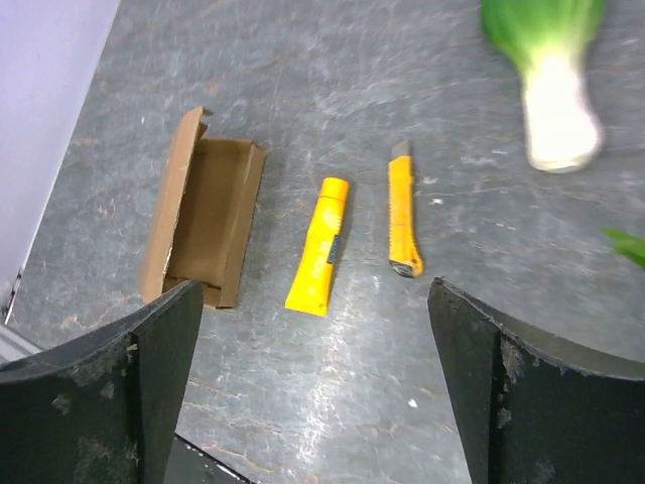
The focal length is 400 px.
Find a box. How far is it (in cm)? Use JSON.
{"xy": [203, 217], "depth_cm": 51.1}
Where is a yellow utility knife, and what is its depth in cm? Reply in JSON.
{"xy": [406, 262], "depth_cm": 39.8}
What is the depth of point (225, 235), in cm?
49.3
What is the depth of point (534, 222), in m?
0.37
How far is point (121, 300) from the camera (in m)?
0.55
